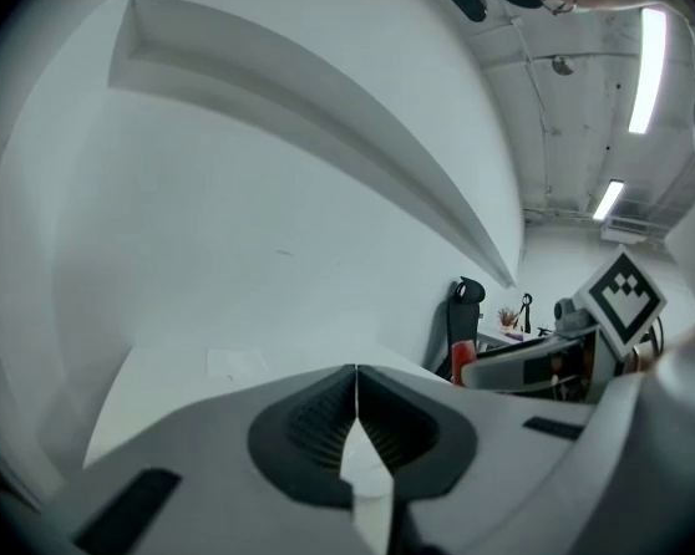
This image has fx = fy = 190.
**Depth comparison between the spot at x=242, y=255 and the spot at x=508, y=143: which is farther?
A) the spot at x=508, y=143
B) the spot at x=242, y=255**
A

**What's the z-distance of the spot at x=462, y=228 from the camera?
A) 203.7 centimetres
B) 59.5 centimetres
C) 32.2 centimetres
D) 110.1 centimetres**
D

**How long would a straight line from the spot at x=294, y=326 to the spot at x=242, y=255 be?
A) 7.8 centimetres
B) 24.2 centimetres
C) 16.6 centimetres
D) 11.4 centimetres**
B

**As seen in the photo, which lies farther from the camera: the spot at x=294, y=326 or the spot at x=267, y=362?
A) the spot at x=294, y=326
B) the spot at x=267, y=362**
A

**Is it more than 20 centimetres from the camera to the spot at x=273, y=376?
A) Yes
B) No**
A

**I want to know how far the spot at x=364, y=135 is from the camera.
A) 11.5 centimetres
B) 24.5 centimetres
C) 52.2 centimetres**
C

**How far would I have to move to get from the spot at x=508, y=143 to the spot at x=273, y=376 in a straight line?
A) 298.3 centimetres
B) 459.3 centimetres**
A

